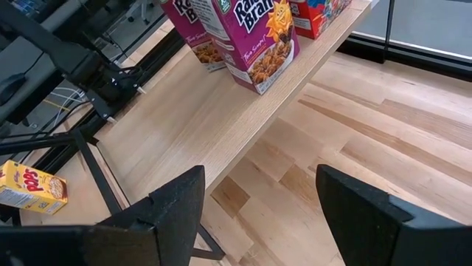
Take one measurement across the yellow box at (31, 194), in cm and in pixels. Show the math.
Actual size ≈ 8.1 cm
Edge pixels: (28, 209), (37, 170)
Size in the image = √((37 − 28)² + (209 − 170)²) = 40 px
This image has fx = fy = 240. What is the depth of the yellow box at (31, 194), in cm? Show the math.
Distance = focal length × actual size / size in the image = 240 × 8.1 / 40 = 48.6 cm
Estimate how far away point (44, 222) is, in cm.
52.7
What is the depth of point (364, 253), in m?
0.07
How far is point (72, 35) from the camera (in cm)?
81.6
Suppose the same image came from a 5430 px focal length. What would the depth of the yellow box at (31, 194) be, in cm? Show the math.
Distance = focal length × actual size / size in the image = 5430 × 8.1 / 40 = 1099.6 cm
